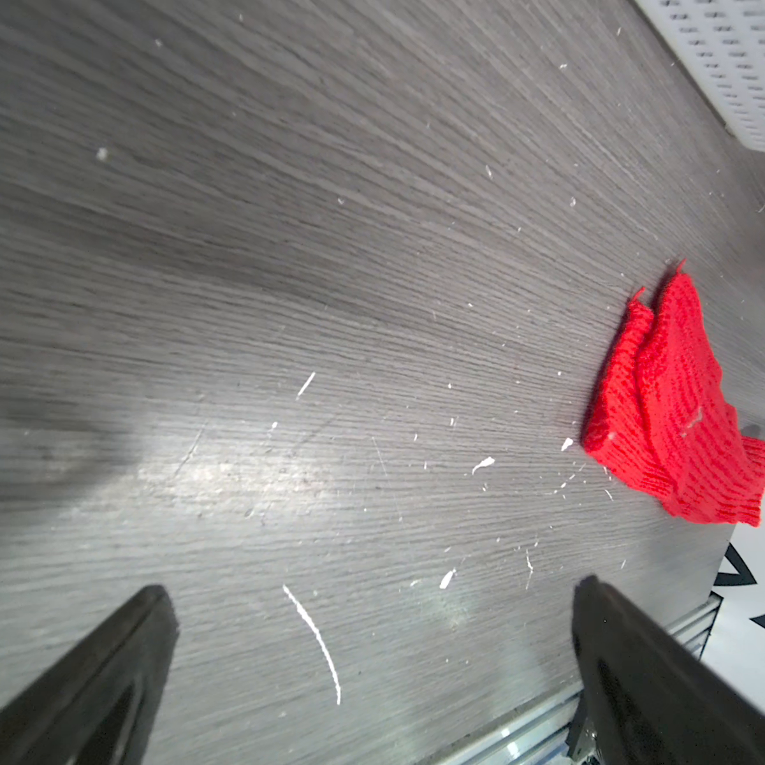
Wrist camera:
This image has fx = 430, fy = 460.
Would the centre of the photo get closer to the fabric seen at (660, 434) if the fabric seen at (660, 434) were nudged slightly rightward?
No

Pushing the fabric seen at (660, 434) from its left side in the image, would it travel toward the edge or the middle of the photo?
The edge

